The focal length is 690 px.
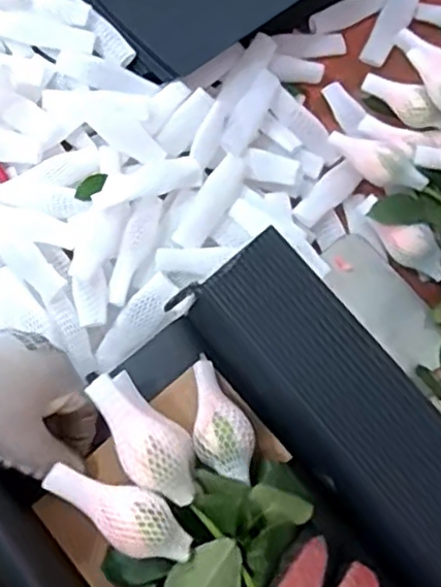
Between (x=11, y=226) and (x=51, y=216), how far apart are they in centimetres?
3.2

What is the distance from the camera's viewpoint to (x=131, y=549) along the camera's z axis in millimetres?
362

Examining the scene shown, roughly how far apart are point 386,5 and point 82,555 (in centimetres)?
55.4

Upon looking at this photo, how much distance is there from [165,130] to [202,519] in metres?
0.300

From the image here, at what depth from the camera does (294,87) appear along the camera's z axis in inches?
24.65

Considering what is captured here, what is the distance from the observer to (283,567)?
37.8 cm

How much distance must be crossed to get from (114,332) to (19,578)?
20.5 cm

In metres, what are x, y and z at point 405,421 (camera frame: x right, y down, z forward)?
(0.092, 0.064, 0.382)

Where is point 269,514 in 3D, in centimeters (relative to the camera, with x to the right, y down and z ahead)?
(2.3, 11.4, 38.0)

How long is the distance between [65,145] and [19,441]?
263mm

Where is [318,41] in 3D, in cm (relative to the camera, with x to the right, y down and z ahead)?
(9.0, -23.7, 64.7)

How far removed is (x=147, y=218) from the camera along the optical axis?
0.520 m

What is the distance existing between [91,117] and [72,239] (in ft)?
0.342

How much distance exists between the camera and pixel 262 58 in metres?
0.597

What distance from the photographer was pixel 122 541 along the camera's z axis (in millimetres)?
360

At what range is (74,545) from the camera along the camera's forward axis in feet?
1.338

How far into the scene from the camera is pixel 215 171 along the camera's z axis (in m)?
0.551

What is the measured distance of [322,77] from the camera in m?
0.629
